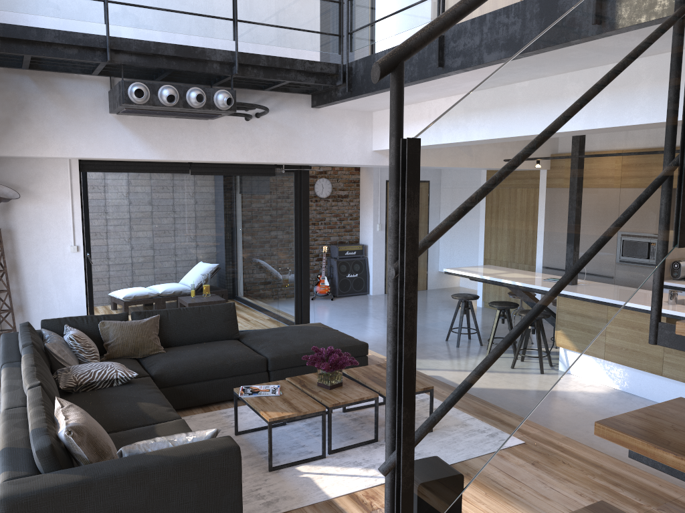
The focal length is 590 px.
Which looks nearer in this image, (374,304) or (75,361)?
(75,361)

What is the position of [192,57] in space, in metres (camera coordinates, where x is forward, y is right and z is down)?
(5.17, -1.30, -1.81)

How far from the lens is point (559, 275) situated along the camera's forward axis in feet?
4.00

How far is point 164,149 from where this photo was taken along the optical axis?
5846 millimetres

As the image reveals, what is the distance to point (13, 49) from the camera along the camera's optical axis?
4.55 metres

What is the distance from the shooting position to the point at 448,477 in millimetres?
1131

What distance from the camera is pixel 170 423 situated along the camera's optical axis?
3588mm

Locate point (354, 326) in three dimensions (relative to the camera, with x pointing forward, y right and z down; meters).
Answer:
(8.51, 0.18, 0.88)

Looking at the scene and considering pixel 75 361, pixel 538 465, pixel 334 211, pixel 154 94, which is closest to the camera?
pixel 538 465

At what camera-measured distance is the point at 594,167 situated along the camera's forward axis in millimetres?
1235

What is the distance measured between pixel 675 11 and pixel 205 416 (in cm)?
416

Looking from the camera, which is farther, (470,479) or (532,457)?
(532,457)

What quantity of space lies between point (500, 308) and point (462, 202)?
9.0 inches

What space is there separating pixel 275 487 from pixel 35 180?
3950 mm

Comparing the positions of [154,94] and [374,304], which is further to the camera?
[374,304]

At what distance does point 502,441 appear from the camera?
3.91 ft

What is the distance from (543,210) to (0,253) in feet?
18.8

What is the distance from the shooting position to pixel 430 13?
468cm

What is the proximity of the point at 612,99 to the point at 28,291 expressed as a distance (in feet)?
19.1

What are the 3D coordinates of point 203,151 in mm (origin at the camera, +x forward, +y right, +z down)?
(6041, -1414, -1159)

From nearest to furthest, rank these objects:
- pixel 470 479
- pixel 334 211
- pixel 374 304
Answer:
pixel 470 479, pixel 374 304, pixel 334 211

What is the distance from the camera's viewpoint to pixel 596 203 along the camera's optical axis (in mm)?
1251

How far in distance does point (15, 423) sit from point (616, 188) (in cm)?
300
